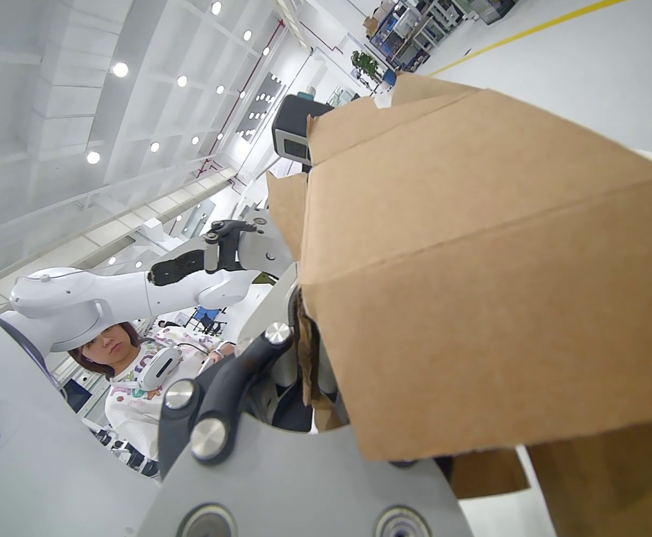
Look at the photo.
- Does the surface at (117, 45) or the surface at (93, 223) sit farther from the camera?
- The more distant is the surface at (93, 223).
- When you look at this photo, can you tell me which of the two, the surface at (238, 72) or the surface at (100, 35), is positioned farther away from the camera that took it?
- Probably the surface at (238, 72).
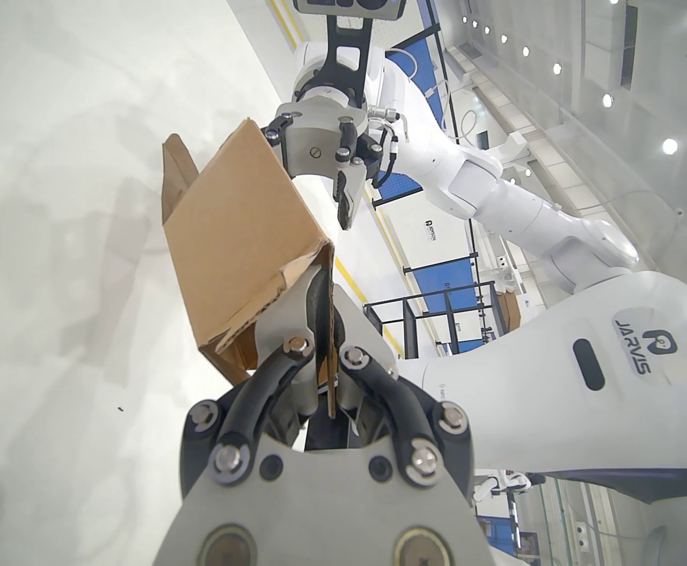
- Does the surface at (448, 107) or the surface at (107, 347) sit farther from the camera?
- The more distant is the surface at (448, 107).
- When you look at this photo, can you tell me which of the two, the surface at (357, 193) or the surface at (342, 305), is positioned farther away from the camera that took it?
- Probably the surface at (357, 193).
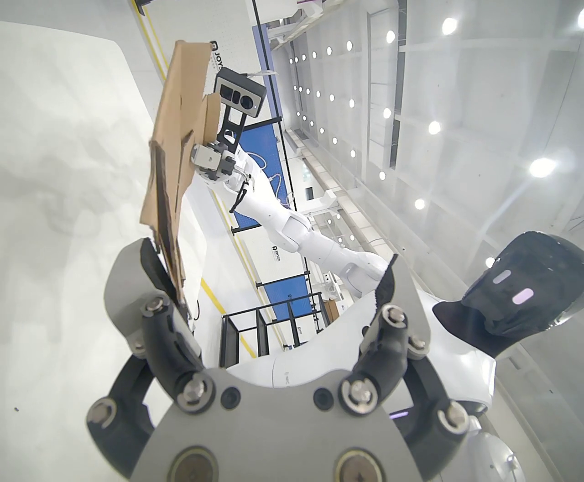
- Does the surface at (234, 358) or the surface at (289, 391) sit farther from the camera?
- The more distant is the surface at (234, 358).
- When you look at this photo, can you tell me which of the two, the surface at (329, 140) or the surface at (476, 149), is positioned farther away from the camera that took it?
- Probably the surface at (329, 140).
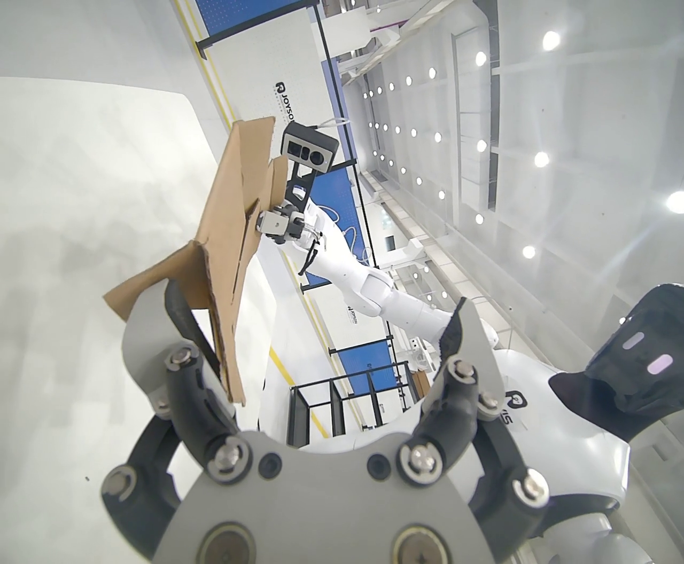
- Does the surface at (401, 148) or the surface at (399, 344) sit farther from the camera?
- The more distant is the surface at (401, 148).
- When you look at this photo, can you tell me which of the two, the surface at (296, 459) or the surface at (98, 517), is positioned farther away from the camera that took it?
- Probably the surface at (98, 517).
